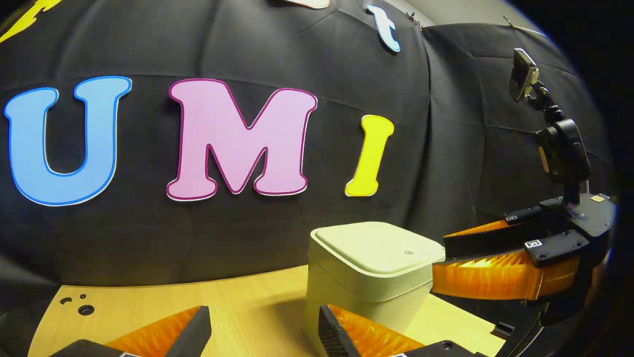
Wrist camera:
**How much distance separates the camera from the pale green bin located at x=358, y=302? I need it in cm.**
Approximately 27.2 cm

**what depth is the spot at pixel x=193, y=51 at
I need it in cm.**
Approximately 38.8 cm

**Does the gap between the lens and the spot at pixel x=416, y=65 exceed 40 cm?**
Yes

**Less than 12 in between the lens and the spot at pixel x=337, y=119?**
No

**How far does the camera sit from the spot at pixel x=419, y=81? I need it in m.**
Approximately 0.886 m

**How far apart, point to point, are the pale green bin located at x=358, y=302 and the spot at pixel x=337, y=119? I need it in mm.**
Approximately 529 mm

